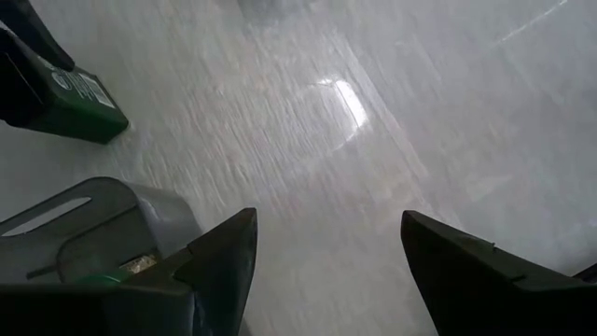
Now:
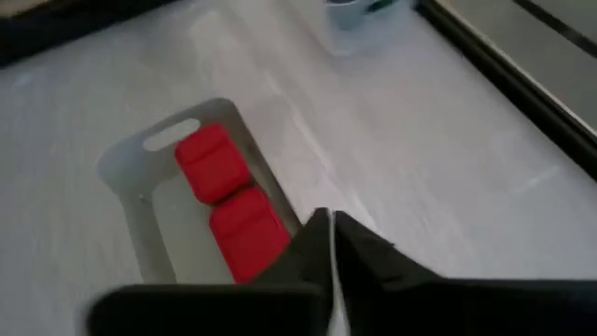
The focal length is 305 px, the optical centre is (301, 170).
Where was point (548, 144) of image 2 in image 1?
out of view
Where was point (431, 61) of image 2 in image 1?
out of view
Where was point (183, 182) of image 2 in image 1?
out of view
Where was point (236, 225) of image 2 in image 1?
out of view
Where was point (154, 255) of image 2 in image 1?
out of view
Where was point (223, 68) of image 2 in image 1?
out of view
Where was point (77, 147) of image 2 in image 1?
out of view
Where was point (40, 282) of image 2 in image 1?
out of view
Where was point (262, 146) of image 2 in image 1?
out of view
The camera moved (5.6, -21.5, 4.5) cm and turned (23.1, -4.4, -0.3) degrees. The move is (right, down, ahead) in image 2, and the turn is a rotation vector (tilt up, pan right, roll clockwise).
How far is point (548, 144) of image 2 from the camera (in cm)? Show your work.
Match in image 1: out of view, so can't triangulate
Depth by eye ≈ 32.4 cm
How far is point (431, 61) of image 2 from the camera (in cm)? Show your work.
Match in image 1: out of view, so can't triangulate
Depth by eye ≈ 39.1 cm
